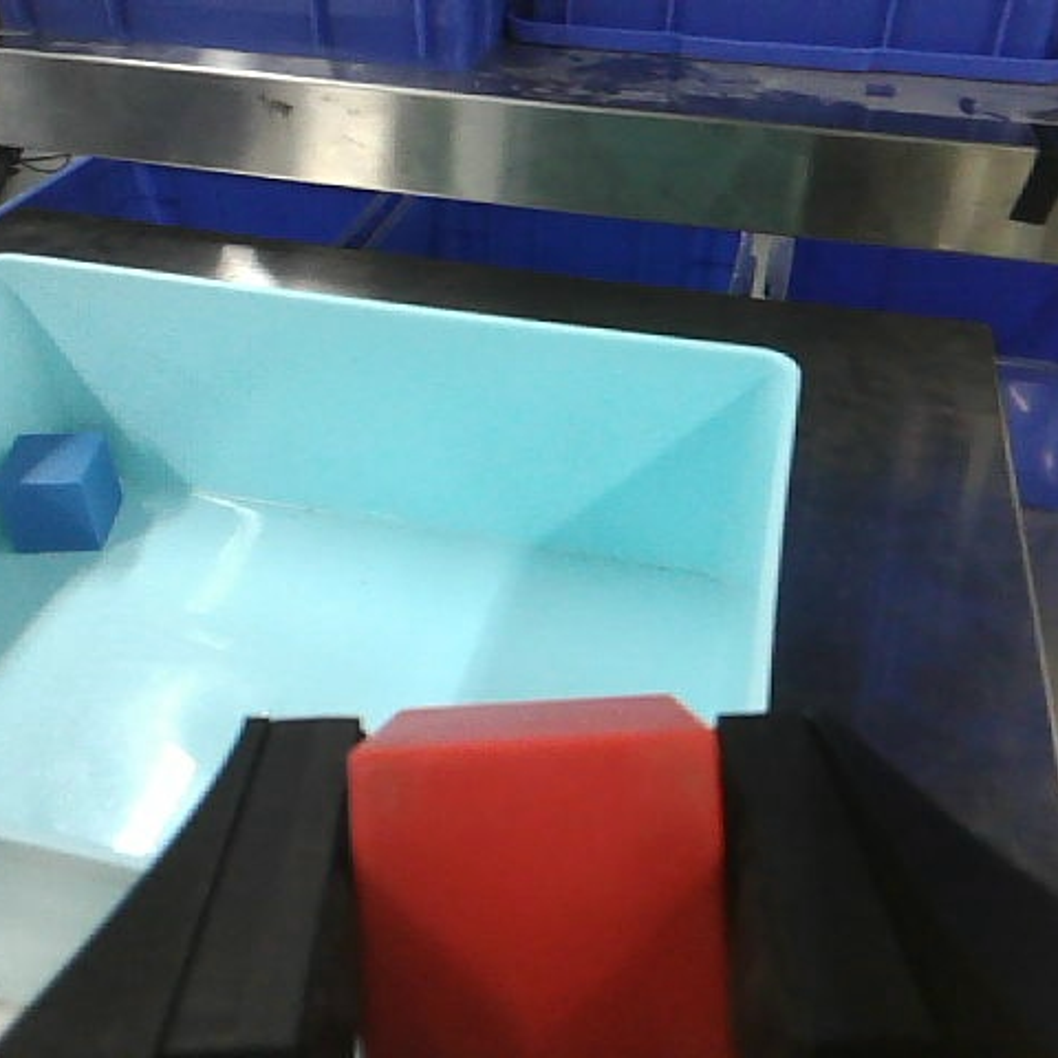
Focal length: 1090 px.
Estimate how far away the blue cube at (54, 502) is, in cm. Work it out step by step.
Physical size ≈ 4.6 cm
Edges: (50, 435), (57, 552)
Apparent size = √((57 − 50)² + (552 − 435)²) = 117 px
Distance from the camera = focal length × physical size / apparent size = 1090 × 4.6 / 117 = 42.9 cm
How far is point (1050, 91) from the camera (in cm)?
65.2
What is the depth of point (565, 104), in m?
0.576
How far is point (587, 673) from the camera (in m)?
0.390
